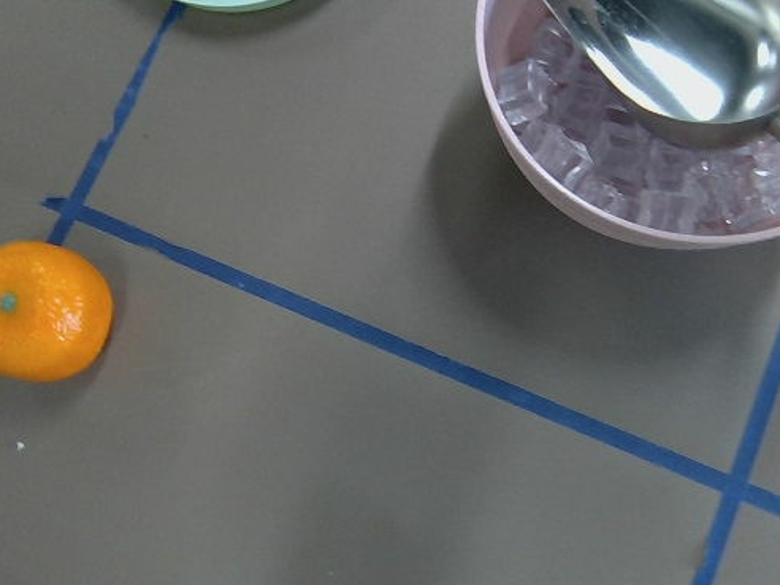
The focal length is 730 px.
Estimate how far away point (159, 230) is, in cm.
42.5
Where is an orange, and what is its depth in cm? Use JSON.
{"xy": [34, 305], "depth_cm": 36.7}
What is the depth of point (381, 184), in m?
0.424
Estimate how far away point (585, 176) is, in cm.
37.1
